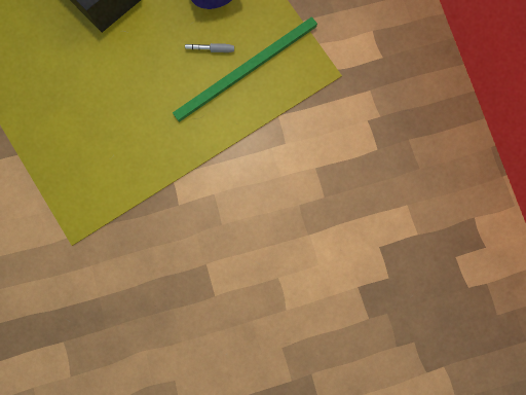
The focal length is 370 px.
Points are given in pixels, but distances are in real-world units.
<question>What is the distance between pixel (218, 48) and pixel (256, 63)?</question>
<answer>roughly 4.7 centimetres</answer>
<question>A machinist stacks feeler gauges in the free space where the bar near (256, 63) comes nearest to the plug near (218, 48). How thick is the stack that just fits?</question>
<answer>roughly 2.0 centimetres</answer>
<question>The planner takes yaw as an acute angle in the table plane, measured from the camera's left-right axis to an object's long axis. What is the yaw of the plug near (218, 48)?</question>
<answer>roughly 1°</answer>
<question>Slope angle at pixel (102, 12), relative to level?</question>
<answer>roughly 90°</answer>
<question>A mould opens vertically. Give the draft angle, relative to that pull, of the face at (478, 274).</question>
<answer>roughly 90°</answer>
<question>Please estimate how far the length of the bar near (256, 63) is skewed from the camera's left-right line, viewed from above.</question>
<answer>roughly 37°</answer>
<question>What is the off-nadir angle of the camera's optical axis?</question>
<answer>roughly 8°</answer>
